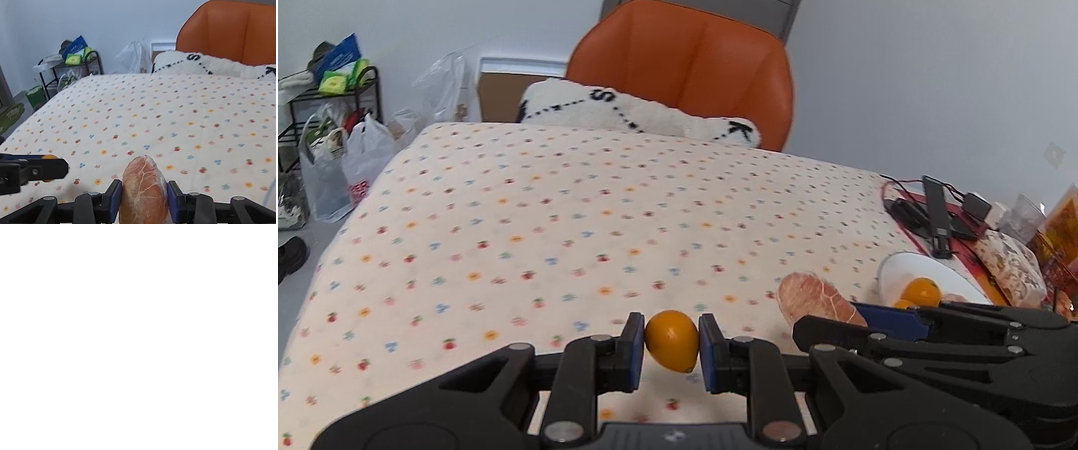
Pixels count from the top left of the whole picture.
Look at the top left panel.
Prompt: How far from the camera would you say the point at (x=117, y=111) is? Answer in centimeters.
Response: approximately 34.7 cm

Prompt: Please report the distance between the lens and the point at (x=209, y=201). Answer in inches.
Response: approximately 3.3 in

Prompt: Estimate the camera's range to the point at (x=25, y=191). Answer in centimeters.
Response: approximately 21.8 cm

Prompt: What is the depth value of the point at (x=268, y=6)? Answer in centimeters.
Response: approximately 56.1 cm

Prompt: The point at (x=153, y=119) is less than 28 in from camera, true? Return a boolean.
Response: true

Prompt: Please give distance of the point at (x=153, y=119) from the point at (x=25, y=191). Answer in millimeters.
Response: approximately 206 mm

